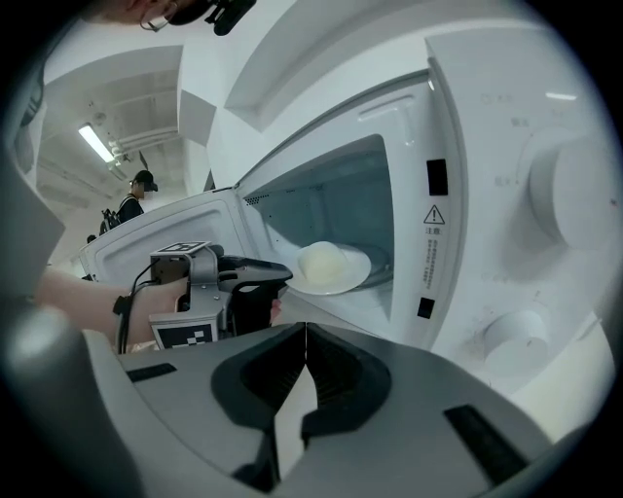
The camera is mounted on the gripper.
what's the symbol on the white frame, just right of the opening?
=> a triangular warning sign
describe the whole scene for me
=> A white microwave stands open, with a pale rounded item on a white plate at its opening. A hand-held gripper with a patterned marker reaches in from the left, and another gripper's dark jaws fill the bottom of the view. A person in a dark cap is in the background of a white room with a ceiling light.
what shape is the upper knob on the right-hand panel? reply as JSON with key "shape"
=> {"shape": "round"}
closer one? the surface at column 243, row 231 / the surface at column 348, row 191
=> the surface at column 243, row 231
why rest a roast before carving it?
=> so it keeps its juices
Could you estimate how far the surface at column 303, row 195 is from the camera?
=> about 39.7 cm
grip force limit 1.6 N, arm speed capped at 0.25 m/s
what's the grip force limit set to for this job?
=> The grip force limit is 1.6 N.
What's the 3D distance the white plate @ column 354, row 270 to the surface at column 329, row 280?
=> about 4.5 cm
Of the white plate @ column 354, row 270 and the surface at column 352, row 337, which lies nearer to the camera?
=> the surface at column 352, row 337
